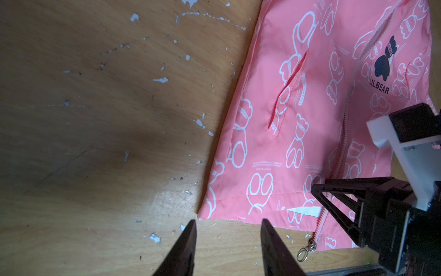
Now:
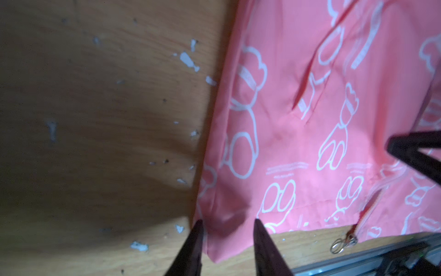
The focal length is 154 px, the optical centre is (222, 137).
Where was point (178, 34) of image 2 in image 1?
[196, 111]
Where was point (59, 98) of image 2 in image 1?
[134, 139]
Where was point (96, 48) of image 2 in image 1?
[156, 116]
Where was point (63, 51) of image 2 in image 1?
[142, 118]
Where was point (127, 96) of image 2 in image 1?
[166, 140]
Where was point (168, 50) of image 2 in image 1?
[190, 118]
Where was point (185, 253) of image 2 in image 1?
on the gripper
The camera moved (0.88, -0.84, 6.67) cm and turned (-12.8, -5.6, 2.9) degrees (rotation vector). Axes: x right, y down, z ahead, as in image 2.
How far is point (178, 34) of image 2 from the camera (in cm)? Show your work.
Same point in image 1: (196, 111)
Lens distortion: small, but non-square pixels can throw off triangulation
Depth by eye ≈ 7.5 cm
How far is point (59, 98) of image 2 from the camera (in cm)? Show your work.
Same point in image 1: (134, 139)
Lens distortion: small
Corrected for the turn = (134, 139) rotated by (12.8, 5.6, -2.9) degrees = (151, 109)
Shift in x = 151 − 59 = 92 px
Pixels from centre = 151 − 222 = -71 px
Depth = (focal length × move right − pixels from centre × move ahead) / shift = (154 × 0.88 − (-71) × 6.67) / 92 = (135.52 − (-473.57)) / 92 = 609.09 / 92 = 6.6 cm
